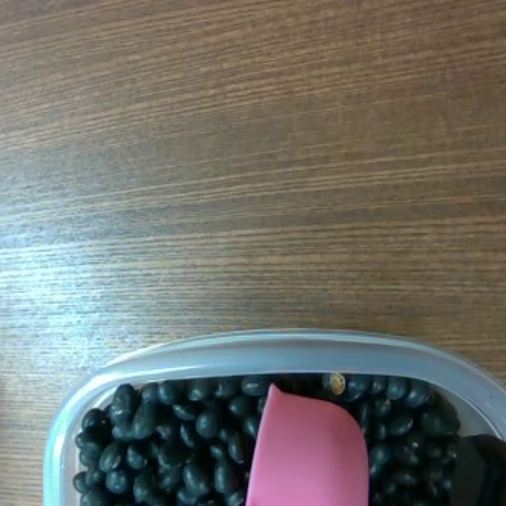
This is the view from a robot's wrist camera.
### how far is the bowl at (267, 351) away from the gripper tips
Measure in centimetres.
6.3 cm

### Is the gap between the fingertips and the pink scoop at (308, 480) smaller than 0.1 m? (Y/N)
Y

